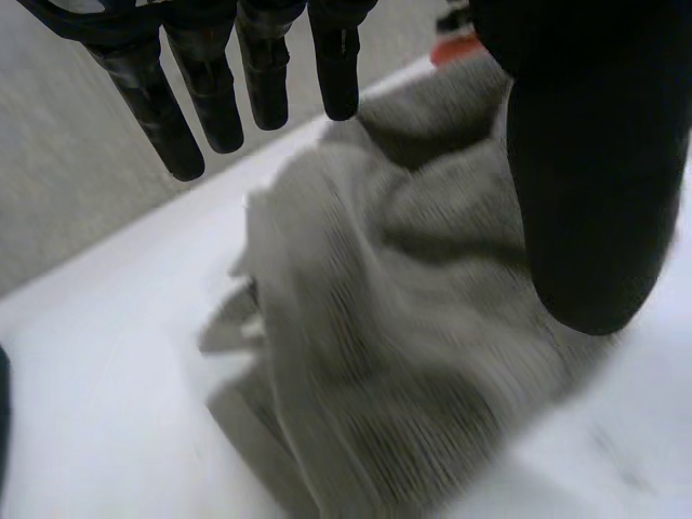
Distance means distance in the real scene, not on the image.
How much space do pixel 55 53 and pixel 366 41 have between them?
522 mm

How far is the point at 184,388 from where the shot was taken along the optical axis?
27.9 cm

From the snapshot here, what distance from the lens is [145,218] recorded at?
0.65m

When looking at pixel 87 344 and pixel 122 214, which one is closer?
pixel 87 344

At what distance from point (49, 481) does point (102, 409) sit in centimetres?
4.9

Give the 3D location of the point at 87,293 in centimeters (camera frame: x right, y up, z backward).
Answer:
(-29.2, -3.4, -47.4)

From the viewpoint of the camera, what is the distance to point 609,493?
0.17 meters

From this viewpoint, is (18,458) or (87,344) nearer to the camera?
(18,458)

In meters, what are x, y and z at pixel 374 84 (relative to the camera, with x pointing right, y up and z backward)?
(0.056, 0.360, -0.853)

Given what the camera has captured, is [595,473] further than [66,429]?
No

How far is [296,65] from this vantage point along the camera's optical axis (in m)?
0.75

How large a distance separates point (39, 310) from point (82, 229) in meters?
0.17

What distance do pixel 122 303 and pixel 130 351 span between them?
0.322 ft

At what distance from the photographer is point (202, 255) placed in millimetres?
439

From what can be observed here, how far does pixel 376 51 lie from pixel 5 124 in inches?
24.80

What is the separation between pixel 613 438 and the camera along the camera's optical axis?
7.51 inches

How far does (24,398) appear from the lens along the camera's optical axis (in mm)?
333

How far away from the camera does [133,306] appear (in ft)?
1.32

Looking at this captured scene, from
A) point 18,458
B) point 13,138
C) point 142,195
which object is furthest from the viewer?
point 142,195

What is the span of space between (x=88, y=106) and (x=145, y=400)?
0.49 meters

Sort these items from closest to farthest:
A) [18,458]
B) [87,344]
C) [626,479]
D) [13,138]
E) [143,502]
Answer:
1. [626,479]
2. [143,502]
3. [18,458]
4. [87,344]
5. [13,138]

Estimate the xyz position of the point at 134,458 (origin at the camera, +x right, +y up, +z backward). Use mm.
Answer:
(-123, -114, -244)

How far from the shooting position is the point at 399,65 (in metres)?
0.88
